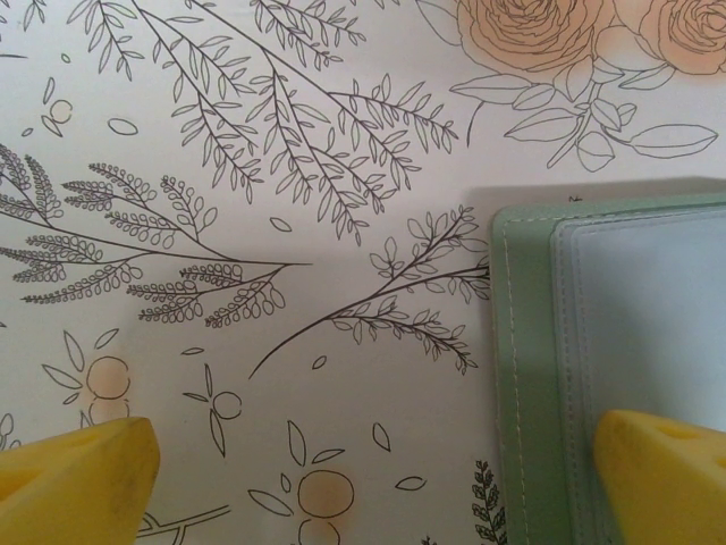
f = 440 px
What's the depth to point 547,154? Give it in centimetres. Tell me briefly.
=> Looks like 10.6 cm.
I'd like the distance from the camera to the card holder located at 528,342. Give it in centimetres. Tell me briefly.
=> Roughly 9.7 cm from the viewpoint.
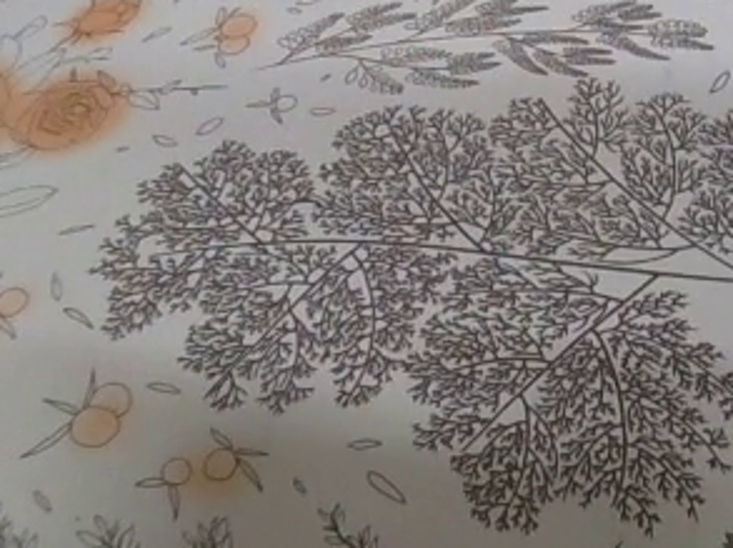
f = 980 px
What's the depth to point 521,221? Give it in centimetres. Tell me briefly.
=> Looks like 21.0 cm.
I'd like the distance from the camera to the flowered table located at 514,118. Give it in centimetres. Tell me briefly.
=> Roughly 22.7 cm from the viewpoint.
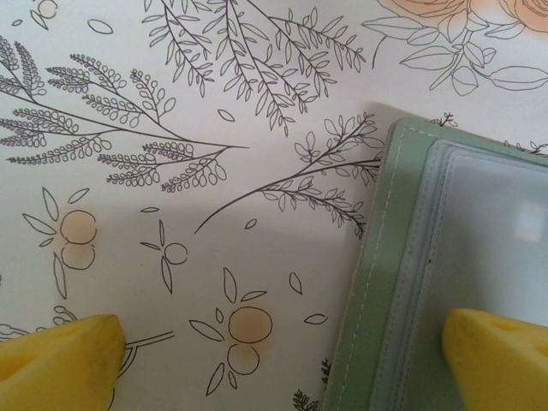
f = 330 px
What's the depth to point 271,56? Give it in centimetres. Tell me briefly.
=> Looks like 10.4 cm.
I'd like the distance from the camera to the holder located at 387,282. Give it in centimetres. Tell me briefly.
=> Roughly 9.2 cm from the viewpoint.
